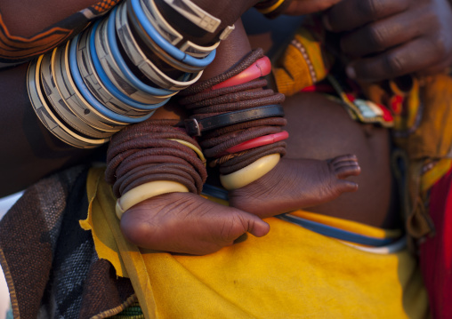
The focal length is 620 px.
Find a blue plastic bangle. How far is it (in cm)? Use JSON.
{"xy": [110, 83], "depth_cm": 41.8}
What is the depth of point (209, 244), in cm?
44.8
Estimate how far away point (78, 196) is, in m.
0.516
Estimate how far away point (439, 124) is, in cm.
57.3
